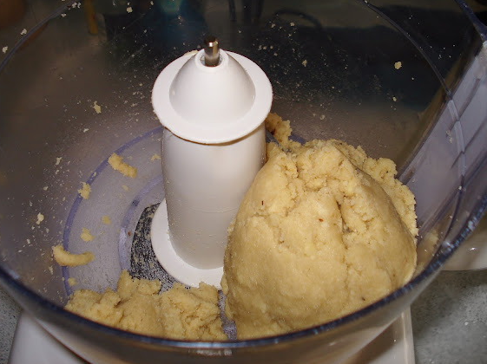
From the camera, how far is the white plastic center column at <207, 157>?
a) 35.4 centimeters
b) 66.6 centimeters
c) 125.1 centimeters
a
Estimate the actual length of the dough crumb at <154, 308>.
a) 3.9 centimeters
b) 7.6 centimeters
b
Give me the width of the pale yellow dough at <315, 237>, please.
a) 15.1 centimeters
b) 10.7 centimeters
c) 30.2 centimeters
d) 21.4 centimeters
b
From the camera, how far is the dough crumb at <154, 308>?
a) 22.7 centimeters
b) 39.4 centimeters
b
